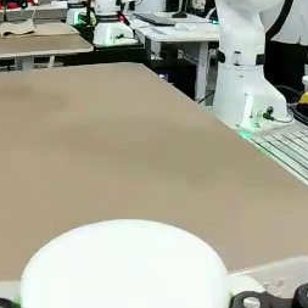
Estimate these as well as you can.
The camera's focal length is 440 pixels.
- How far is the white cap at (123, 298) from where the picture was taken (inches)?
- ~3.8 inches
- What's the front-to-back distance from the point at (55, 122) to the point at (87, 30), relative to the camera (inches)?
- ~66.7 inches
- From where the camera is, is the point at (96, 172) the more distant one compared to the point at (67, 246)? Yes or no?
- Yes
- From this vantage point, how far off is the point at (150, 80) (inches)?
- ~38.0 inches
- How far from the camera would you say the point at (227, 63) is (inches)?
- ~39.5 inches
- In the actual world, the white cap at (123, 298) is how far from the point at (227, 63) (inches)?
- ~37.6 inches
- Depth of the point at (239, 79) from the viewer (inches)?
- ~39.3 inches
